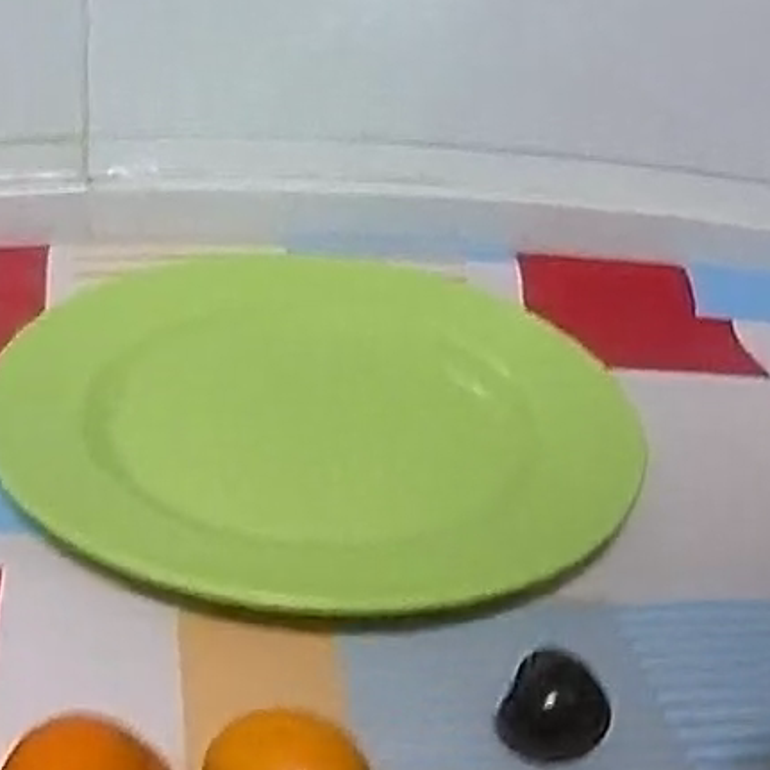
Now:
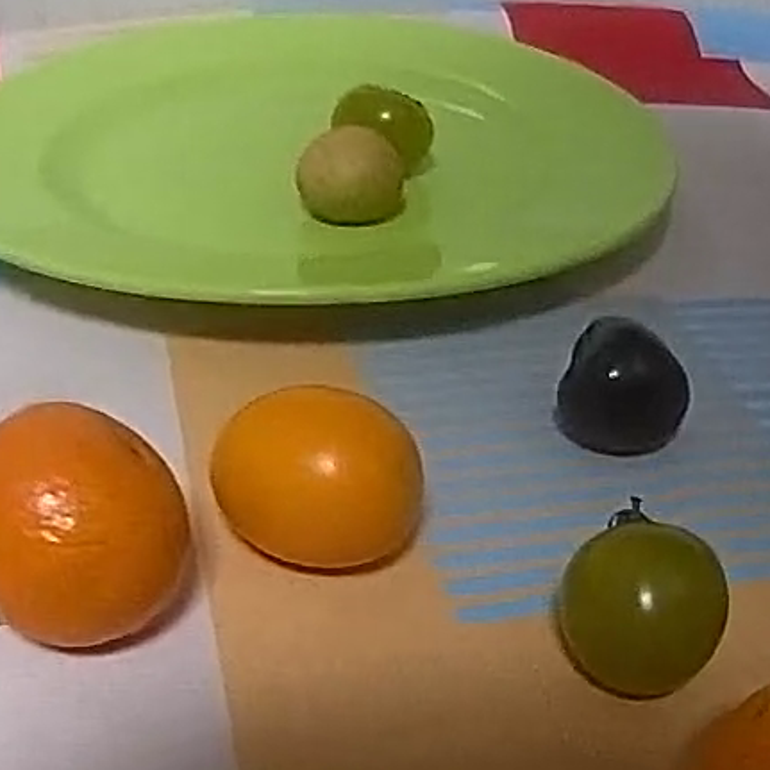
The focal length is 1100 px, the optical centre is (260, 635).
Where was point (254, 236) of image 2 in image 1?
[262, 520]
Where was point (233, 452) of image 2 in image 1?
[221, 758]
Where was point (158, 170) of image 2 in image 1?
[183, 426]
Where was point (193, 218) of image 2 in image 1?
[211, 487]
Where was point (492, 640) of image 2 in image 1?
out of view
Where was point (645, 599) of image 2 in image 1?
out of view
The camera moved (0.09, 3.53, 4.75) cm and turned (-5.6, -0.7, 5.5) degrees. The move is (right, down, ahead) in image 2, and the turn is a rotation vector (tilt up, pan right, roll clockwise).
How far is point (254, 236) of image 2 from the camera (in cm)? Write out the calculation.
Same point in image 1: (262, 520)
Lens distortion: too large to triangulate
Estimated depth ≈ 27.1 cm
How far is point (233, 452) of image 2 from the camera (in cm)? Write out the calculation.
Same point in image 1: (221, 758)
Lens distortion: small
Corrected for the turn = (221, 758) rotated by (5.6, 0.7, -5.5) degrees = (241, 653)
Disparity in y = 653 - 452 = 201 px
Pixels from centre = 653 - 635 = 18 px
Depth = (focal length * move down - pixels from centre * move ahead) / disparity = (1100 * 3.53 - 18 * 4.75) / 201 = (3883 - 85.5) / 201 = 3797.5 / 201 = 18.9 cm
